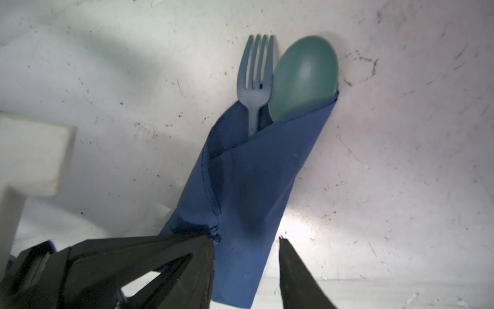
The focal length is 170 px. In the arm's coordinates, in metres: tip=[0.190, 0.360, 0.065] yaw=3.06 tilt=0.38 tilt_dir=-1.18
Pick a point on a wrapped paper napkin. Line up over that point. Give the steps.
Wrapped paper napkin: at (248, 174)
Where the gripper would land: (250, 216)
Offset right in the image: about -0.002 m
Offset up in the image: about 0.029 m
Image right, in the arm's axes = (cos(yaw), sin(yaw)) = (cos(3.06), sin(3.06)) = (-0.997, 0.082)
Image up, in the arm's axes = (-sin(yaw), cos(yaw)) = (-0.082, -0.997)
Move = offset right * image right + offset up * image up = -0.002 * (-0.997, 0.082) + 0.029 * (-0.082, -0.997) = (0.000, -0.029) m
Target = tip + move = (0.190, 0.360) + (0.000, -0.029) = (0.190, 0.331) m
Distance to move = sqrt(0.000^2 + (-0.029)^2) = 0.029 m
Already lined up (within 0.02 m)? 0.029 >= 0.02, so no
